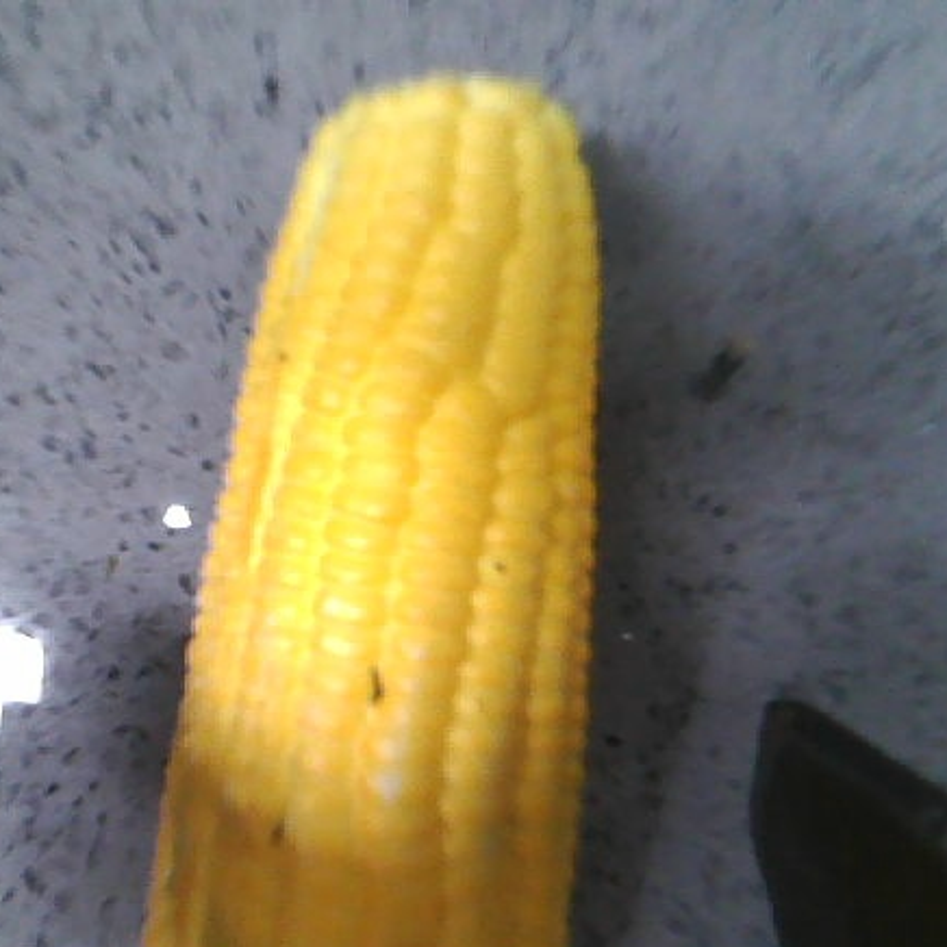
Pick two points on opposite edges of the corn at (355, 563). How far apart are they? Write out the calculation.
Real span ≈ 4.6 cm
Opposite edges: (212, 551), (589, 583)
Apparent span = sqrt((589 - 212)^2 + (583 - 551)^2) = 378 px
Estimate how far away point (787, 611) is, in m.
0.164
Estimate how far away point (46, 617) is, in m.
0.159
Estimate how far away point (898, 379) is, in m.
0.166
